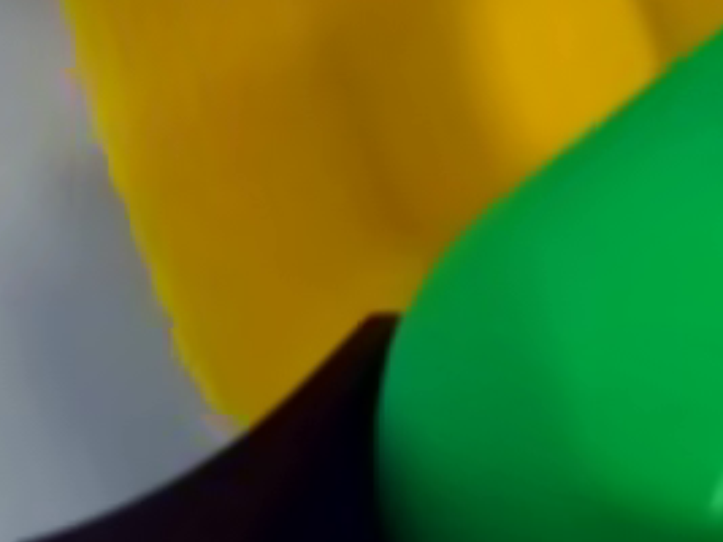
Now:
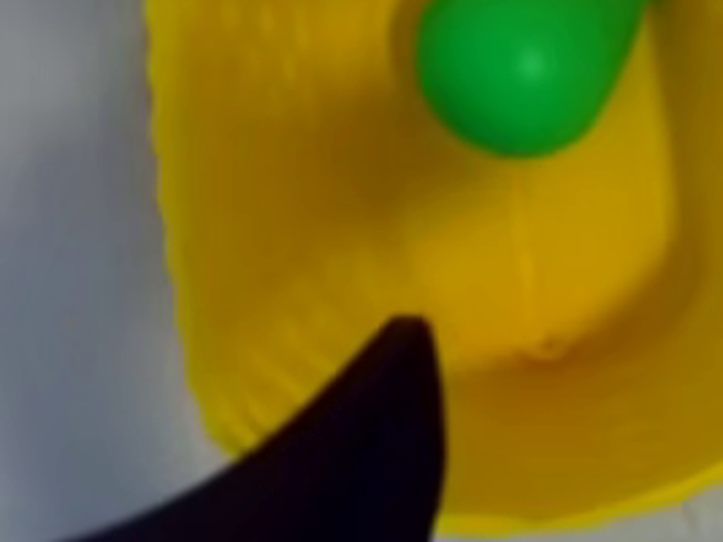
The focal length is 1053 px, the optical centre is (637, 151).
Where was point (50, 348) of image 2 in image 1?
[84, 364]
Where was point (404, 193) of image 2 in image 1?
[385, 127]
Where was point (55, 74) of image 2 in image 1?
[31, 95]
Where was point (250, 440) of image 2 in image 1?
[248, 408]
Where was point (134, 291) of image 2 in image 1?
[149, 288]
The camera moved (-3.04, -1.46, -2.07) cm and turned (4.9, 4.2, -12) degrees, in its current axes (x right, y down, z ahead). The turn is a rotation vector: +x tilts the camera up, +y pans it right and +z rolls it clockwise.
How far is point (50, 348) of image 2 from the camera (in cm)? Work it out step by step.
Same point in image 1: (84, 364)
Lens distortion: too large to triangulate
Depth ≈ 38.7 cm
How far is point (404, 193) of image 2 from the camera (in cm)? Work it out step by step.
Same point in image 1: (385, 127)
Lens distortion: small
Corrected for the turn = (385, 127) rotated by (-4.9, -4.2, 12) degrees = (304, 156)
Parallax in x = 304 − 404 = -100 px
Pixels from centre = 304 − 637 = -333 px
Depth = (focal length × move right − pixels from centre × move ahead) ÷ parallax = (1053 × (-3.04) − (-333) × (-2.07)) ÷ (-100) = (-3201.12 − 689.31) ÷ (-100) = -3890.43 ÷ (-100) = 38.9 cm
